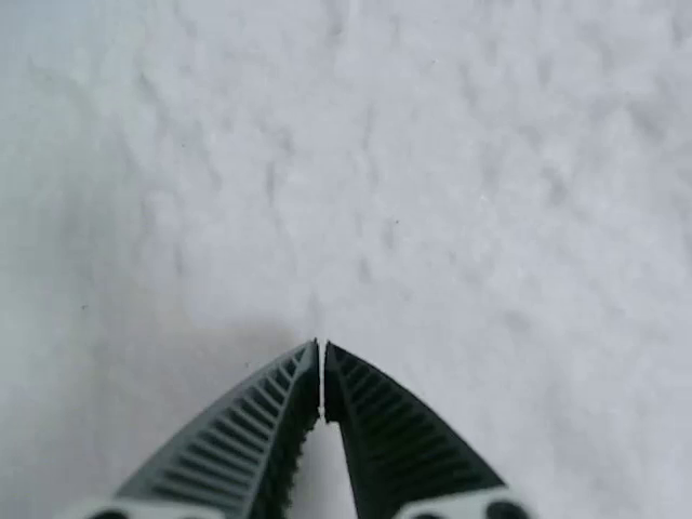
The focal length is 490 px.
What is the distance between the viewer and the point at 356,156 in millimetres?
150

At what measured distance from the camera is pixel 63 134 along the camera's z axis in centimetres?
16.3

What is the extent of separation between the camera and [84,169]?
0.523 ft

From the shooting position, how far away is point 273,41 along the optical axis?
0.524 feet

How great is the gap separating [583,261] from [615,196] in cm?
2.1

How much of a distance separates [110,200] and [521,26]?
0.458 feet

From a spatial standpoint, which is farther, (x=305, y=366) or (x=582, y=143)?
(x=582, y=143)

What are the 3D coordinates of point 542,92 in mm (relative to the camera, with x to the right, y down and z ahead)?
(59, -51, 147)

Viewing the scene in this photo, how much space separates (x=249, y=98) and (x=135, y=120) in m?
0.038

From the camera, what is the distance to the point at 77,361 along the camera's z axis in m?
0.147

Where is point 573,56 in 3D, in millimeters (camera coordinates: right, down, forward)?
(69, -62, 148)

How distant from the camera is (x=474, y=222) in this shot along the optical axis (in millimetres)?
142

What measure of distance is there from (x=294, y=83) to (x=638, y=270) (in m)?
0.115

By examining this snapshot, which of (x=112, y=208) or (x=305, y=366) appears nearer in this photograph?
(x=305, y=366)

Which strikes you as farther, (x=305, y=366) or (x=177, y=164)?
(x=177, y=164)

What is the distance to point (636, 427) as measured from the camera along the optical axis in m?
0.128

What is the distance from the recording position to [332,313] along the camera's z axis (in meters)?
0.142

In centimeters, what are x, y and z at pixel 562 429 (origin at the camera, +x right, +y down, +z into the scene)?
(5.7, 4.5, 13.0)

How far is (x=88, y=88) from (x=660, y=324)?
0.623 feet

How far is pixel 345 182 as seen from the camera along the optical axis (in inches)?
5.86

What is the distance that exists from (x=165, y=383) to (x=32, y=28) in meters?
0.136
